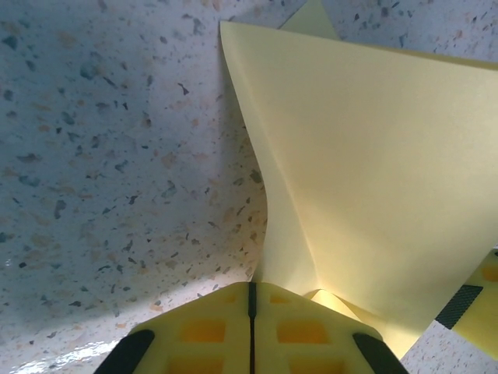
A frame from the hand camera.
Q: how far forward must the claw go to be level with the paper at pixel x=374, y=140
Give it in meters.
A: Still 0.012 m.
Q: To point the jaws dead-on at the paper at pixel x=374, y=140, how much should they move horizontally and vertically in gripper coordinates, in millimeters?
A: Go 33 mm right and 46 mm up.
